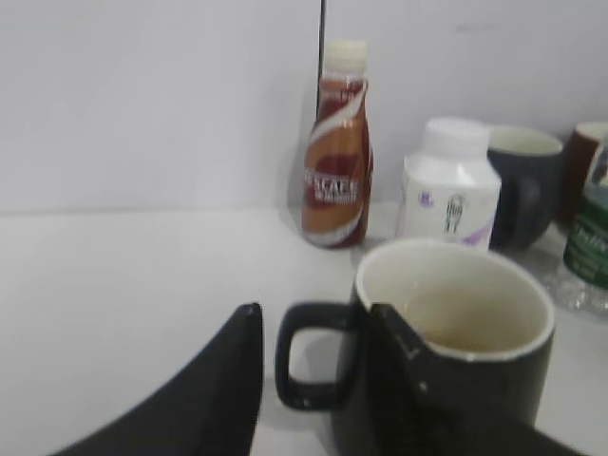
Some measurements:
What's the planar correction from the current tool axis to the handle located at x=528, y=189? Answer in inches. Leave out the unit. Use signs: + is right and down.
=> (+6.5, +1.5)
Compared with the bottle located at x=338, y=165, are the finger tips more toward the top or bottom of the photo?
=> bottom
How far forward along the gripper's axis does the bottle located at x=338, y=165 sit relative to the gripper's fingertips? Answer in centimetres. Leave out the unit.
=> 24.3
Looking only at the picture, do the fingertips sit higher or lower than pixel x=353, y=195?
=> lower
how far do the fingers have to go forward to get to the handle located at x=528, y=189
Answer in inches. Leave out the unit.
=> 9.2
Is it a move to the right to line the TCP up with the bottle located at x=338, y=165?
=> yes
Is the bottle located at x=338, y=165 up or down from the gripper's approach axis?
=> down
